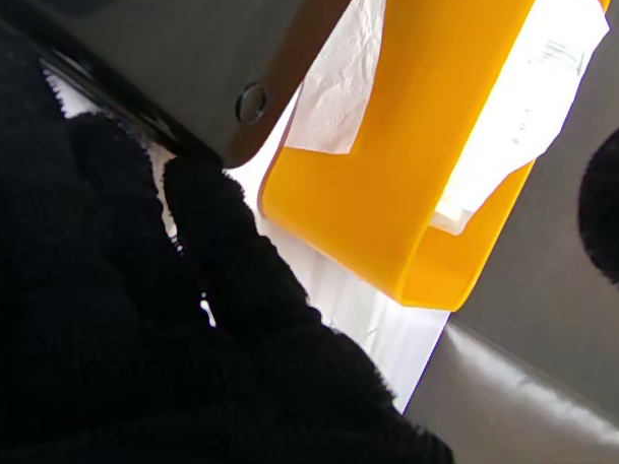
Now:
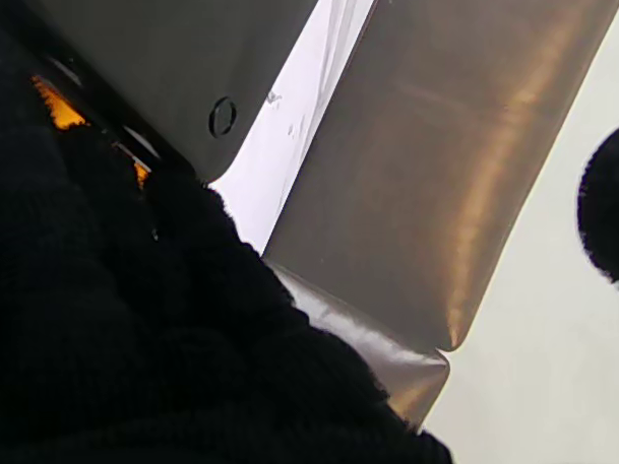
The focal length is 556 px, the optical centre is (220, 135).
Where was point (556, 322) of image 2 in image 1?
out of view
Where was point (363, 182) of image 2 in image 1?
[563, 248]
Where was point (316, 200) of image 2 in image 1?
[508, 264]
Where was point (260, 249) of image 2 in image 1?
[448, 310]
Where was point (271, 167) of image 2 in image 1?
hidden
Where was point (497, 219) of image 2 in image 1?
out of view
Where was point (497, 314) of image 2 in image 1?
out of view
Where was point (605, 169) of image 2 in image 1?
on the gripper
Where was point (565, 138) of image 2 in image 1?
out of view
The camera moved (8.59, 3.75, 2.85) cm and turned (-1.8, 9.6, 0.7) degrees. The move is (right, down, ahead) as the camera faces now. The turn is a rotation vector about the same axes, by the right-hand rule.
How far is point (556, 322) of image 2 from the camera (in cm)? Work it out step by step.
In image 1: out of view, so can't triangulate
Depth ≈ 39.6 cm
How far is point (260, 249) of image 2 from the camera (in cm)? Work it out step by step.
In image 1: (448, 310)
Lens distortion: small
Corrected for the turn = (448, 310) rotated by (1.8, -9.6, -0.7) degrees = (346, 280)
Disparity in x = 346 - 260 = 86 px
Pixels from centre = 346 - 220 = 126 px
Depth = (focal length × move right - pixels from centre × move ahead) / disparity = (556 × 8.59 - 126 × 2.85) / 86 = (4776.04 - 359.1) / 86 = 4416.94 / 86 = 51.4 cm
